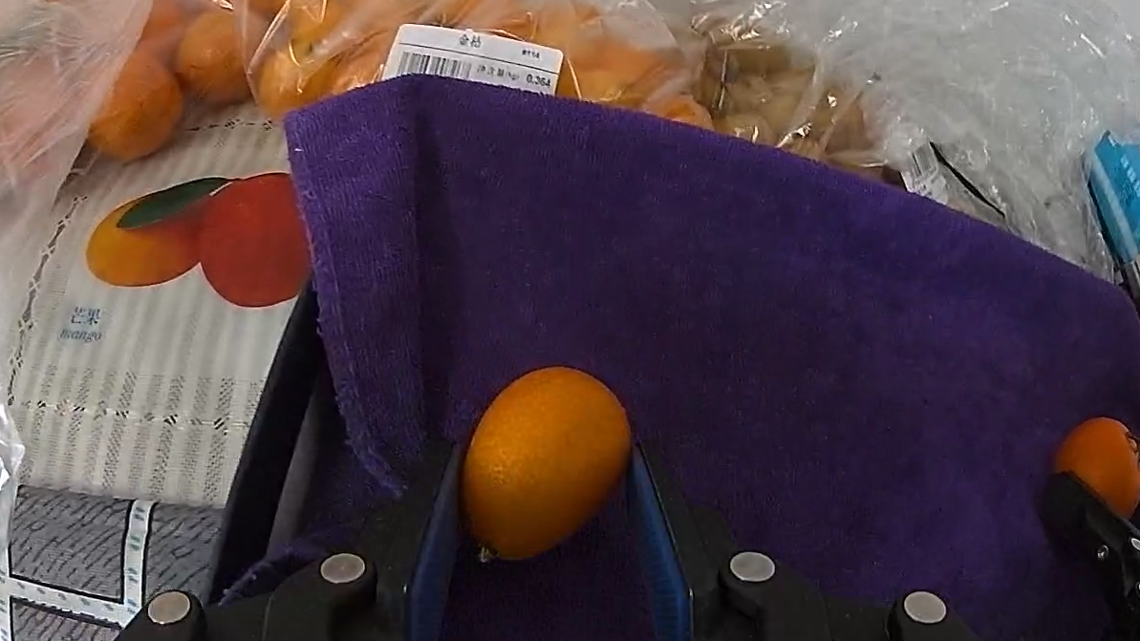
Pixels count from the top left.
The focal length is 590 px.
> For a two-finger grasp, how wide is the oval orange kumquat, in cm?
4.0 centimeters
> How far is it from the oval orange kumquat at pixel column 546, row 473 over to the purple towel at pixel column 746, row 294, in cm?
9.6 centimeters
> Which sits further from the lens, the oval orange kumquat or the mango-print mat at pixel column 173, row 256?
The mango-print mat
